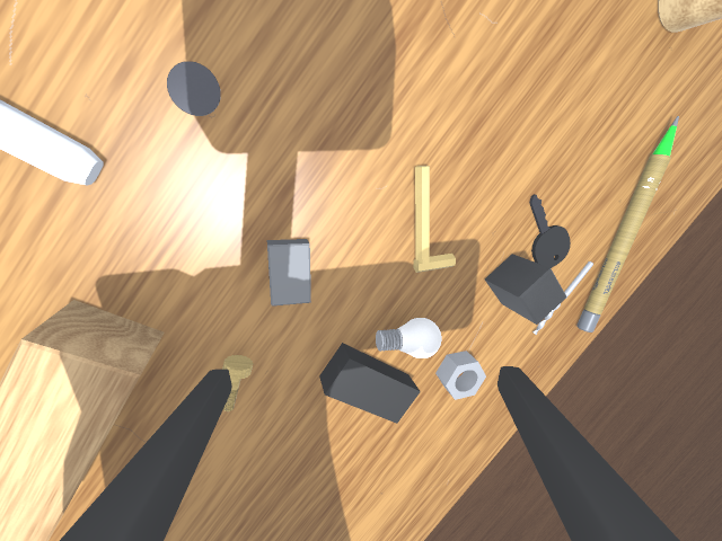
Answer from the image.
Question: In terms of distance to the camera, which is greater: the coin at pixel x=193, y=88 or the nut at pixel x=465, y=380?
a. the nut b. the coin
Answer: a

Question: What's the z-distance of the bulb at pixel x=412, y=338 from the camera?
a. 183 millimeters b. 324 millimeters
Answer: a

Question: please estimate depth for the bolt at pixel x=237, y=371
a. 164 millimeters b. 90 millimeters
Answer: a

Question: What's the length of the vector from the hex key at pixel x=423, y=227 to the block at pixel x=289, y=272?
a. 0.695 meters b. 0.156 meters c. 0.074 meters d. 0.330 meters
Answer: c

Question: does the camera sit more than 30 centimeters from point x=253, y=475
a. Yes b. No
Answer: b

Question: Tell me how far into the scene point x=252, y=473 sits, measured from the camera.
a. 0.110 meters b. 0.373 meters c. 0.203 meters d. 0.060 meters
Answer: c

